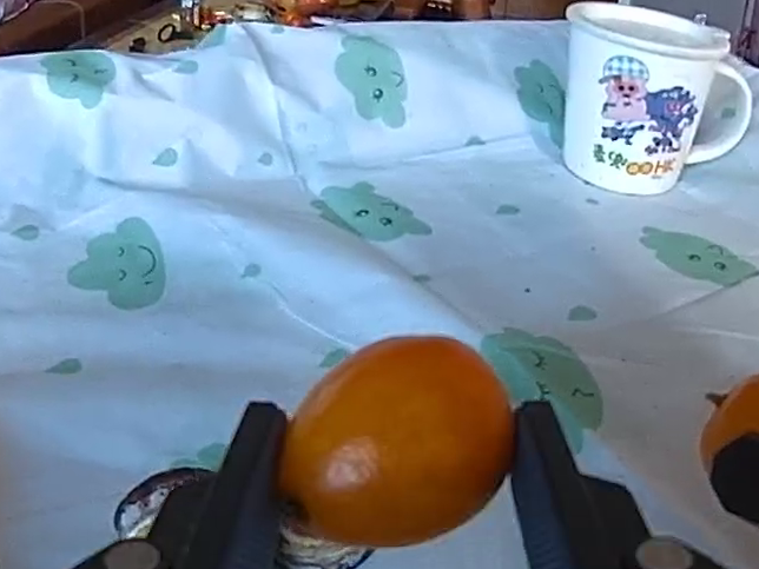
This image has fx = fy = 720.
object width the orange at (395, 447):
0.036 metres
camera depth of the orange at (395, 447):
0.104 metres
